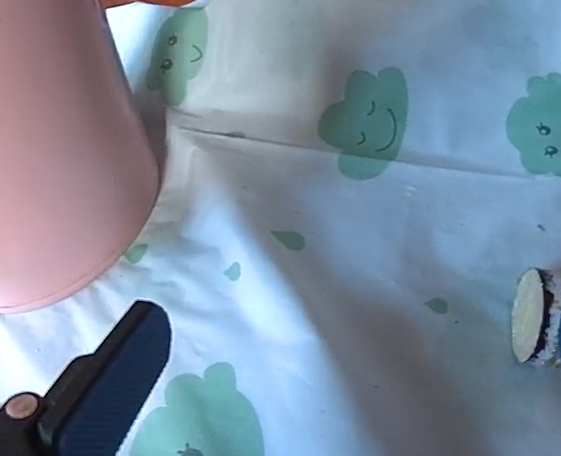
Of the two, the spot at pixel x=361, y=365 and the spot at pixel x=485, y=191, the farther is the spot at pixel x=485, y=191.
The depth of the spot at pixel x=517, y=370 is 0.14 m.
The actual distance between the spot at pixel x=227, y=289 and the spot at pixel x=9, y=80 is close to 0.11 m.
The distance between the lens and the spot at pixel x=227, y=289 is 0.18 m.
The real-world distance between the spot at pixel x=358, y=280 and the spot at pixel x=485, y=191 is approximately 0.08 m.
Relative to the camera, the spot at pixel x=63, y=351 is deeper than the spot at pixel x=9, y=80 by 0.03 m.
As the crow flies, the spot at pixel x=517, y=370 to the spot at pixel x=63, y=351 is 0.17 m.
As far as I can tell, the spot at pixel x=358, y=280 is 0.17 m from the camera.
